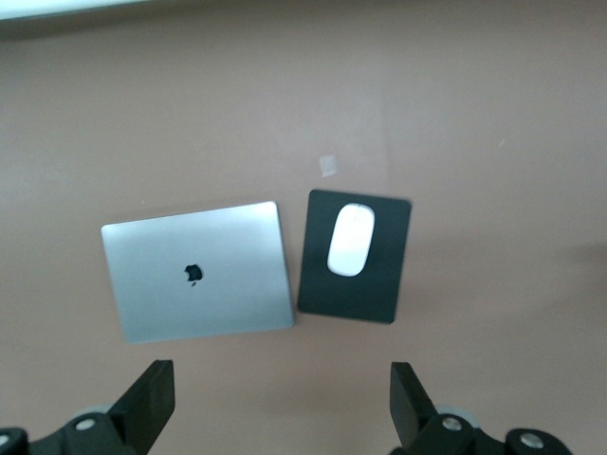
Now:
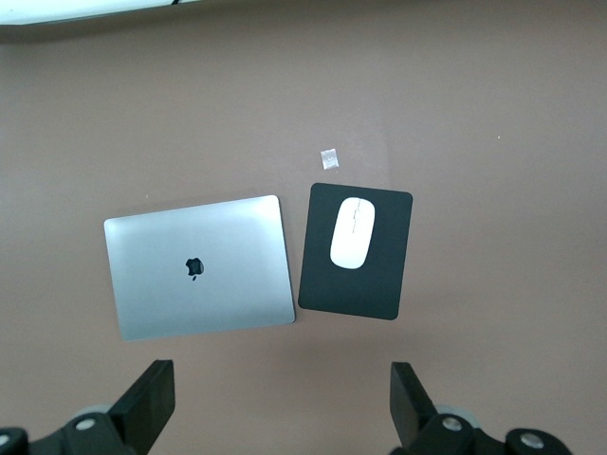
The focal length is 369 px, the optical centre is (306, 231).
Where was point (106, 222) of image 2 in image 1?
[104, 228]
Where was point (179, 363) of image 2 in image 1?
[181, 364]
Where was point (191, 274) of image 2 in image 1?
[190, 280]
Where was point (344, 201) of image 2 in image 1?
[343, 208]
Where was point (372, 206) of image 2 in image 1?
[371, 213]
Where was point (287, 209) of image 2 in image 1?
[286, 216]
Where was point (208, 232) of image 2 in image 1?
[206, 239]
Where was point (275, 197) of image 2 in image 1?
[273, 203]
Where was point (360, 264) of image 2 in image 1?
[359, 271]
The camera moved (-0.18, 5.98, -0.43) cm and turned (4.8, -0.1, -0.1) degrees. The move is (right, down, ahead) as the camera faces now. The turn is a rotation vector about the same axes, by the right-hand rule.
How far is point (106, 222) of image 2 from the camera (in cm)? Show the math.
In image 1: (104, 228)
Lens distortion: small
Corrected for the turn = (104, 228) rotated by (-4.8, 0.1, 0.1) degrees = (104, 259)
Parallax in y = 259 - 222 = 37 px
Pixels from centre = 259 - 231 = 28 px
Depth = (focal length · move down - pixels from centre · move ahead) / parallax = (369 · 5.98 - 28 · (-0.43)) / 37 = (2206.62 - (-12.04)) / 37 = 2218.66 / 37 = 60.0 cm
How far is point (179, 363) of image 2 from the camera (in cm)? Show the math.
In image 1: (181, 364)
Lens distortion: small
Corrected for the turn = (181, 364) rotated by (-4.8, 0.1, 0.1) degrees = (177, 400)
Parallax in y = 400 - 363 = 37 px
Pixels from centre = 400 - 231 = 169 px
Depth = (focal length · move down - pixels from centre · move ahead) / parallax = (369 · 5.98 - 169 · (-0.43)) / 37 = (2206.62 - (-72.67)) / 37 = 2279.29 / 37 = 61.6 cm
